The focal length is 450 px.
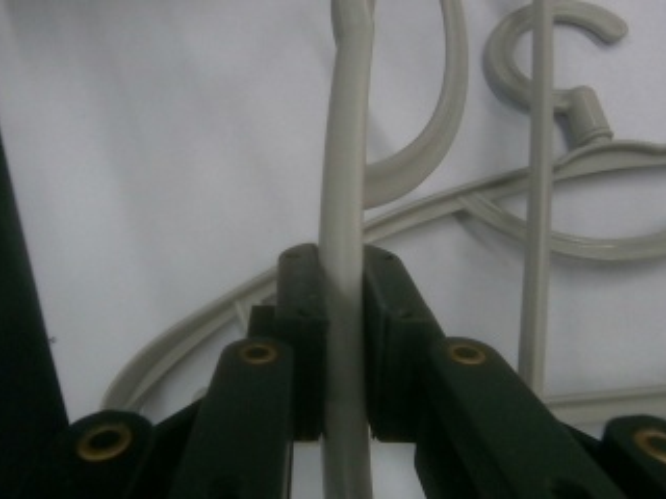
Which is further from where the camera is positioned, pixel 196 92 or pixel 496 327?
pixel 196 92

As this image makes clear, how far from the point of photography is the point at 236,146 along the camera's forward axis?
220mm

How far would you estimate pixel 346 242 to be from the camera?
0.093 meters

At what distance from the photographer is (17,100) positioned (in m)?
0.235

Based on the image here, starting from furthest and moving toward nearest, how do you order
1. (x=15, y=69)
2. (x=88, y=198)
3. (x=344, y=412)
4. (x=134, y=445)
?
(x=15, y=69) → (x=88, y=198) → (x=344, y=412) → (x=134, y=445)

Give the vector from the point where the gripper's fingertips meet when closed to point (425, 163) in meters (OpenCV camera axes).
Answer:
(0.039, -0.042, 0.080)

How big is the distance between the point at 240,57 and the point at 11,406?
22.2 centimetres

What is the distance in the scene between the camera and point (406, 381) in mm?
77

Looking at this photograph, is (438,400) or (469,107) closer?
(438,400)

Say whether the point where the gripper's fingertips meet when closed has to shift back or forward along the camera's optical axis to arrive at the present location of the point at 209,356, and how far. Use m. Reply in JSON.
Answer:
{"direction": "forward", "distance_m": 0.077}

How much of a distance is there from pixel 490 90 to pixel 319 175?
91 millimetres

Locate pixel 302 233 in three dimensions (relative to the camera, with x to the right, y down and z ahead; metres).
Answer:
(-0.014, -0.007, 0.205)

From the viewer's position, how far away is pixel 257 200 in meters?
0.211

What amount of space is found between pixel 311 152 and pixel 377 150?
3.1cm

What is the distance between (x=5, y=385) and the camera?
0.227m

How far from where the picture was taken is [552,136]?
208 millimetres

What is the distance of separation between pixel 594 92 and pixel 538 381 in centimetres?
12.8

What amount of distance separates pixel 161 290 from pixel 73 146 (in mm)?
96

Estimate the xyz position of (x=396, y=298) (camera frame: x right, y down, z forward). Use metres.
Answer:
(0.011, 0.009, 0.081)

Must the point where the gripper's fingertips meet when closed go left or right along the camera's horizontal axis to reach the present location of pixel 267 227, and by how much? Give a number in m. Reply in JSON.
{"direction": "left", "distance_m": 0.029}

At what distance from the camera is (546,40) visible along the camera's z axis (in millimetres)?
222

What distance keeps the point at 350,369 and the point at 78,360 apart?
16.1cm

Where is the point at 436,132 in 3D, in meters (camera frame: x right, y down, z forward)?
(0.044, -0.051, 0.200)

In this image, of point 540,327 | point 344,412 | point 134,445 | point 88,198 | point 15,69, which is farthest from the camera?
point 15,69

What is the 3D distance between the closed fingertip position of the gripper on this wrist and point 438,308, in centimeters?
9.3

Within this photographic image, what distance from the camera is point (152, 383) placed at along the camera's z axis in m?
0.176

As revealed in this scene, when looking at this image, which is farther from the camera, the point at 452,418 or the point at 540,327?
the point at 540,327
